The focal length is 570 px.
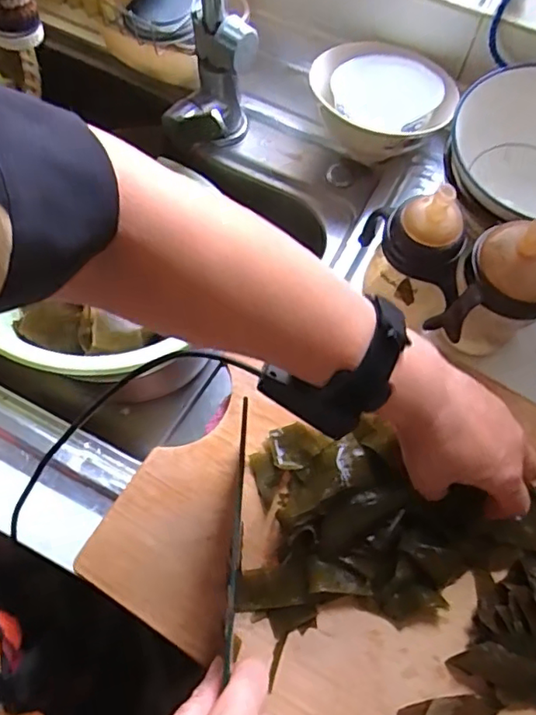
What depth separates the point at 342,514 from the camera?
0.425 m

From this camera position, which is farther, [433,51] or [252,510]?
[433,51]

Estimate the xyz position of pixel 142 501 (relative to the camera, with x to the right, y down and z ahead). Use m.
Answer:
(-0.100, 0.115, 0.451)

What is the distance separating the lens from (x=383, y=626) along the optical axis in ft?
1.388

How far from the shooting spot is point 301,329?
28.3cm

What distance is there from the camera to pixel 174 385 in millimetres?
668

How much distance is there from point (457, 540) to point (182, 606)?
0.215 meters

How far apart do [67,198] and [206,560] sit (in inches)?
12.51

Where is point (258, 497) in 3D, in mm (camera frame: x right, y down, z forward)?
(-8, 112, 455)

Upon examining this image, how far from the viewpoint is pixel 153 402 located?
711 millimetres

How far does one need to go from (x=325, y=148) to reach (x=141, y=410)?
38.4 cm

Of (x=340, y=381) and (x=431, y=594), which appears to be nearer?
(x=340, y=381)

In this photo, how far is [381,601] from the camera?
1.379ft

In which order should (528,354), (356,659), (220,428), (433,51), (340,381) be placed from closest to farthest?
(340,381), (356,659), (220,428), (528,354), (433,51)

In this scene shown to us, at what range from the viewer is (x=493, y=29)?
1.785ft

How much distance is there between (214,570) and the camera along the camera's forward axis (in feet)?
1.424

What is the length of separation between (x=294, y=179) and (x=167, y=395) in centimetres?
29.8

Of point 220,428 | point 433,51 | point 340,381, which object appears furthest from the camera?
point 433,51

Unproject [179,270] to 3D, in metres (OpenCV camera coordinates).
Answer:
(-0.038, -0.037, 0.241)

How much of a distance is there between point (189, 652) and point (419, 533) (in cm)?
19.2

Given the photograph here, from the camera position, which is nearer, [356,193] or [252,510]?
[252,510]

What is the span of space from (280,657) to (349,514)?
114 millimetres

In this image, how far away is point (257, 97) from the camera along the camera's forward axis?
64.9 centimetres
